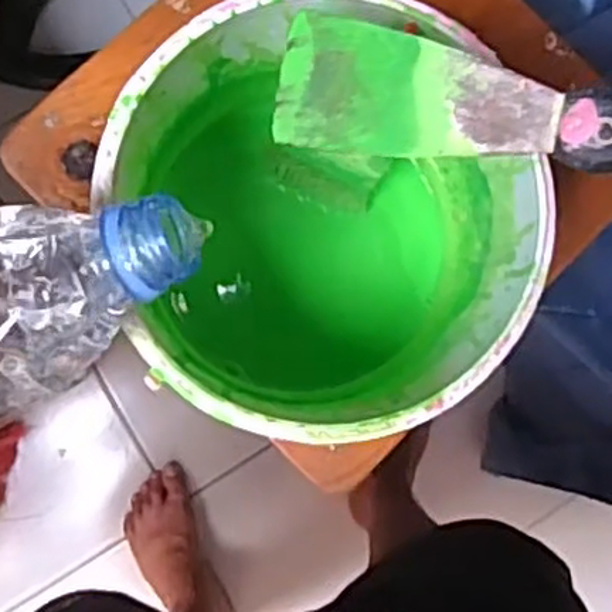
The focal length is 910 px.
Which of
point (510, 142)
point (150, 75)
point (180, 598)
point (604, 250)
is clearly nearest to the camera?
point (510, 142)

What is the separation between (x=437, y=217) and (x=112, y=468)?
948mm

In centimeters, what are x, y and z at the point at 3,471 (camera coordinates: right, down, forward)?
(-42.7, 22.8, 134.6)

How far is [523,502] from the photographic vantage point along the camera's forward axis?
134.6 centimetres

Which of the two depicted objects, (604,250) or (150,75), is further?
(604,250)

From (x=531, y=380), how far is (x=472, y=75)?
930 mm

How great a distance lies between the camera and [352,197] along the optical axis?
0.52 meters

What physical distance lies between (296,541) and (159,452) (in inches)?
9.36

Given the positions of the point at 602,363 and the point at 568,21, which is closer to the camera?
the point at 568,21

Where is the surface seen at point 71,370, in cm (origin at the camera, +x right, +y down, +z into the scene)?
(-8.0, 2.1, 32.1)

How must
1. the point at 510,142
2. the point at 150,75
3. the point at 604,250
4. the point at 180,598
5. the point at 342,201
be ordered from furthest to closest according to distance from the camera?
the point at 180,598 → the point at 604,250 → the point at 342,201 → the point at 150,75 → the point at 510,142

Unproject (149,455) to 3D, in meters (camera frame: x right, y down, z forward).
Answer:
(-0.223, 0.209, 1.355)

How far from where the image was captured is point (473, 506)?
1359 mm

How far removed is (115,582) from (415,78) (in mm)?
1181

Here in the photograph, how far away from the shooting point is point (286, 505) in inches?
54.37

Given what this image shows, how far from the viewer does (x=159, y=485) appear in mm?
1351

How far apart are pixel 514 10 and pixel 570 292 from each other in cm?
40.6

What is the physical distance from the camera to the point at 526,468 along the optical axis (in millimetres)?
1079

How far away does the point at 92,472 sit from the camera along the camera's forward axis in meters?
1.36

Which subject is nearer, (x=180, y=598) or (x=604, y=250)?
(x=604, y=250)

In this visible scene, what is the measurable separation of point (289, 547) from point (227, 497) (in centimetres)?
11.5

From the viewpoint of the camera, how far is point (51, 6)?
52.47 inches

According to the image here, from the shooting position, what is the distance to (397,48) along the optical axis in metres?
0.30
